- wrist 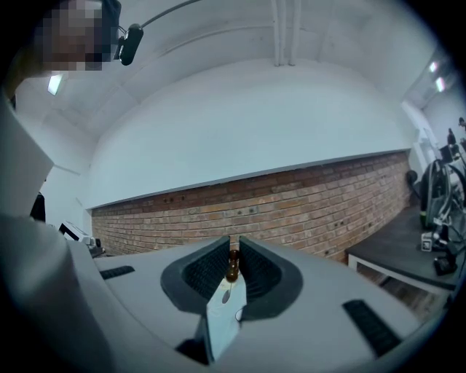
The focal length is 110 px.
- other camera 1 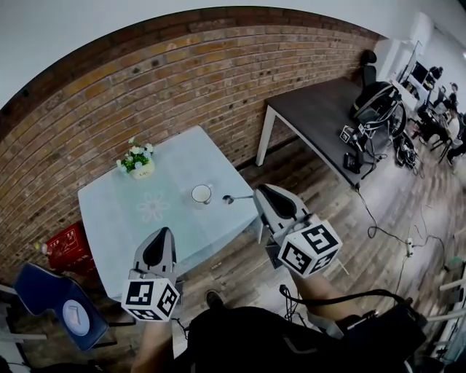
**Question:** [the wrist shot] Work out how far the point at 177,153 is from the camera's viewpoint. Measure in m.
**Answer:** Approximately 0.781m.

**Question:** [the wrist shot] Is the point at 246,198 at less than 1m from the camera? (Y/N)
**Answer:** Y

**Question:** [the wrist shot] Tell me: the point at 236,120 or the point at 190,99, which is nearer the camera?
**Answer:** The point at 236,120 sits closer.

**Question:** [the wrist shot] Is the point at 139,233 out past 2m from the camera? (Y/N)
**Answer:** N

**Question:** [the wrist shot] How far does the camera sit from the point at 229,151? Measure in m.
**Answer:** Depth: 0.701m.

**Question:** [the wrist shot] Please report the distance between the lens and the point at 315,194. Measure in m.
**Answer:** Roughly 0.662m from the viewpoint.

